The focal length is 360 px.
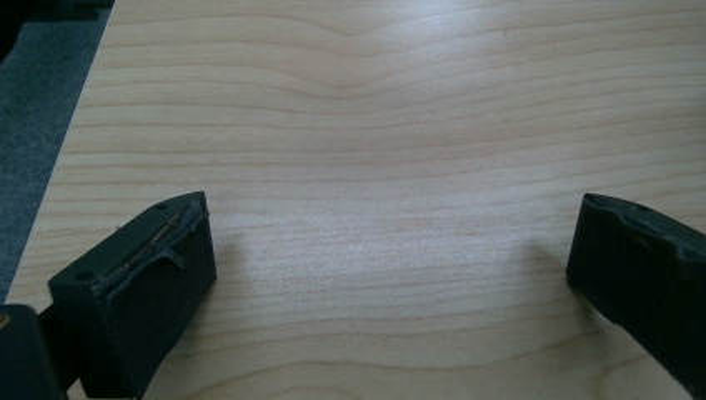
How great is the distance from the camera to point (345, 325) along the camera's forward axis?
88mm

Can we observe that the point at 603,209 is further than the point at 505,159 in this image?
No

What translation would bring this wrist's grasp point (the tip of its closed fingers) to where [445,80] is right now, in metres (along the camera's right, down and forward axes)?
(0.021, -0.046, 0.008)

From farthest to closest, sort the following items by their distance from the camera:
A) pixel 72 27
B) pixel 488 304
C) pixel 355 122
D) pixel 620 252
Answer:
pixel 72 27 > pixel 355 122 > pixel 488 304 > pixel 620 252

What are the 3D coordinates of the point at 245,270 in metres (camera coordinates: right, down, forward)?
(-0.028, 0.019, 0.094)

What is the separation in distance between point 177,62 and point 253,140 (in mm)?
45

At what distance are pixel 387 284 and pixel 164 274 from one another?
5.2cm

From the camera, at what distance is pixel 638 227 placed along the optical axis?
0.066 meters

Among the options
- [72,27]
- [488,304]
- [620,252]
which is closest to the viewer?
[620,252]

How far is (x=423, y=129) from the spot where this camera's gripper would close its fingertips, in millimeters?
31

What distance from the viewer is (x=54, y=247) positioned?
3.85 inches

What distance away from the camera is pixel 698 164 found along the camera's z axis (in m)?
0.106

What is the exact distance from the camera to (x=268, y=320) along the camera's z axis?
0.089 m

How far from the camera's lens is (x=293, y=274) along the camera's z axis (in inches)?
3.70

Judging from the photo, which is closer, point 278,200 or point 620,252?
point 620,252

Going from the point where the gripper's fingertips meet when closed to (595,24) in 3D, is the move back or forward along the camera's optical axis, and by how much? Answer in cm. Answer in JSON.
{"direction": "forward", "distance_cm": 1.9}

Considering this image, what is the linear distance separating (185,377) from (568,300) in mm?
95

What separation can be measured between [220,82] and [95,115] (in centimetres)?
4.1

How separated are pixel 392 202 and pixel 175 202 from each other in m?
0.055

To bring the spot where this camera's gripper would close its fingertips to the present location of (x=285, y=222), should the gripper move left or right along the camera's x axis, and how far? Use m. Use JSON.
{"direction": "left", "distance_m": 0.029}

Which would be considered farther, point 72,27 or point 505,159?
point 72,27

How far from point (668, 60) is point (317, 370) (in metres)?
0.152

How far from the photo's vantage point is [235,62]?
125 millimetres

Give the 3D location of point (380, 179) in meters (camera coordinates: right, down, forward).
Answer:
(0.009, -0.006, 0.105)

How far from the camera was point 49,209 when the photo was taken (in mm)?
102

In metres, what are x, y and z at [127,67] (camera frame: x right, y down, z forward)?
(-0.078, -0.046, 0.125)

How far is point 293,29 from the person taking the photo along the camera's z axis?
0.132m
